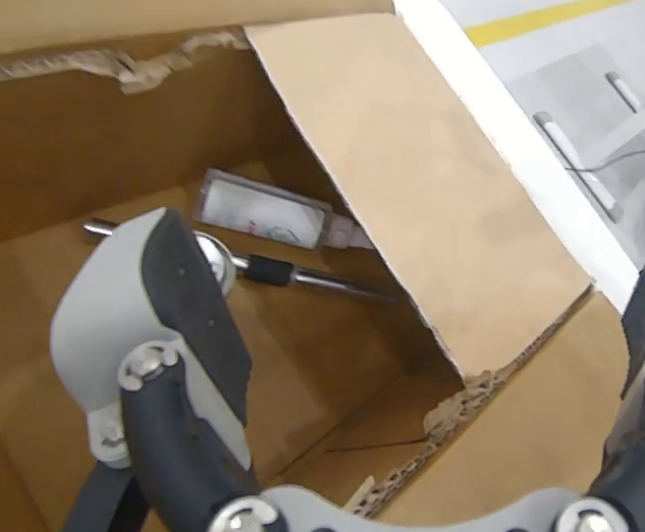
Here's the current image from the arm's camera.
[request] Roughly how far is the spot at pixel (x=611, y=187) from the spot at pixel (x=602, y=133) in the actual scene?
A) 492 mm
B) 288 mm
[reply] B
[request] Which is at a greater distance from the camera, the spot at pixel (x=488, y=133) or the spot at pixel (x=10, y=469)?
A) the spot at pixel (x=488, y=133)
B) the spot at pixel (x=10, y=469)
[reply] A
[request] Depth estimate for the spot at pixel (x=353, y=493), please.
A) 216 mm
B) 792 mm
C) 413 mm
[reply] A
